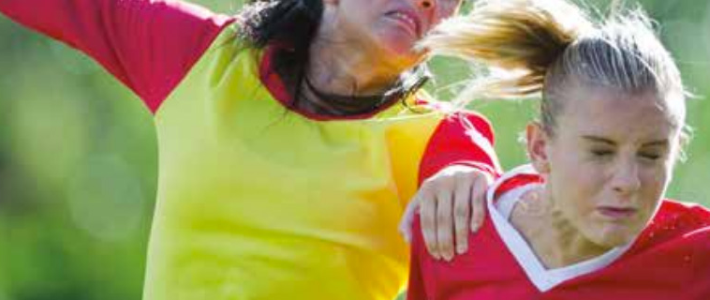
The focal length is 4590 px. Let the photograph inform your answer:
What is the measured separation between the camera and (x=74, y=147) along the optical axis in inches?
1377

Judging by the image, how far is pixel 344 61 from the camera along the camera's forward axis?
35.8 feet

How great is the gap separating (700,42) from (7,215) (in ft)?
18.6

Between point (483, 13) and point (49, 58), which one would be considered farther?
point (49, 58)

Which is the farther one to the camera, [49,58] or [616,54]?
[49,58]

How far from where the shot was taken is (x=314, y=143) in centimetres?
1057

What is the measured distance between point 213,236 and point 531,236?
1.03 m

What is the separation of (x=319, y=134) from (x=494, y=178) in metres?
0.46

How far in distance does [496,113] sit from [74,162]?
3759mm

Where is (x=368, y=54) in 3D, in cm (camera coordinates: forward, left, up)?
(1083, -3, 22)

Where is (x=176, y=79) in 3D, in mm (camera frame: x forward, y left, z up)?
(10916, 424, 168)

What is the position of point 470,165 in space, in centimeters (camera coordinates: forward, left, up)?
(1042, -26, -4)

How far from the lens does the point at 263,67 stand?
10874 millimetres

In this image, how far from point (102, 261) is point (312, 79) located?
78.7 ft

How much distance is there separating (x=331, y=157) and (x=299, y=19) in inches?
28.2

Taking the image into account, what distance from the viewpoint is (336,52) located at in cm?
1096

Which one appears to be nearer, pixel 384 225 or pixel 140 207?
pixel 384 225

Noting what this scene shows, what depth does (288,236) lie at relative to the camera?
10.4 meters

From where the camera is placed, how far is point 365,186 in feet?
34.4

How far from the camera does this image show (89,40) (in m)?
11.2

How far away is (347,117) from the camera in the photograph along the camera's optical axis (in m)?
10.7
